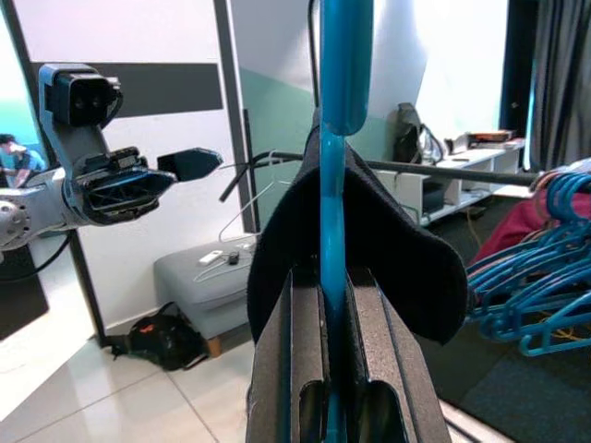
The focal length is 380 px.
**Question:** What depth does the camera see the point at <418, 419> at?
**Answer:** 6.3 centimetres.

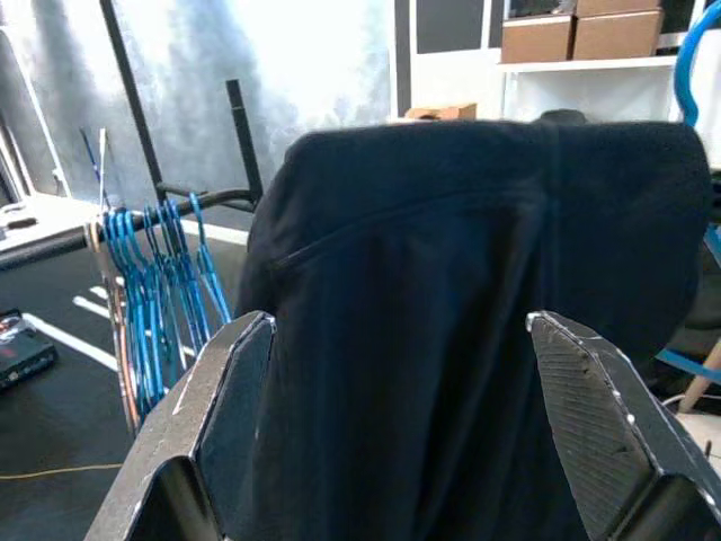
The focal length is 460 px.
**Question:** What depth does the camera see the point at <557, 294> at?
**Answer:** 21.9 centimetres.

